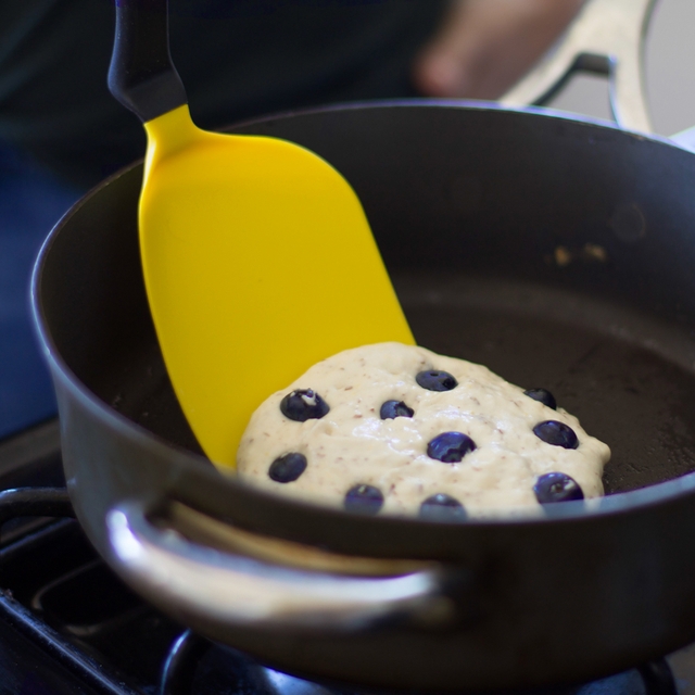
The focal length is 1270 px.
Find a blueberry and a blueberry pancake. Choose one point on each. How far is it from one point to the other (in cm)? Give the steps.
Blueberry: pixel (303, 405), depth ≈ 38.5 cm
Blueberry pancake: pixel (419, 438), depth ≈ 37.2 cm
Offset across the image ≈ 3.6 cm
Depth offset = 38.5 - 37.2 = 1.3 cm
Distance = sqrt(offset across the image^2 + depth offset^2) = sqrt(3.6^2 + 1.3^2) = 3.8 cm
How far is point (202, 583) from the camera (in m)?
0.27
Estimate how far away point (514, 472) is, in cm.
35.8
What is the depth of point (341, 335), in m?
0.43
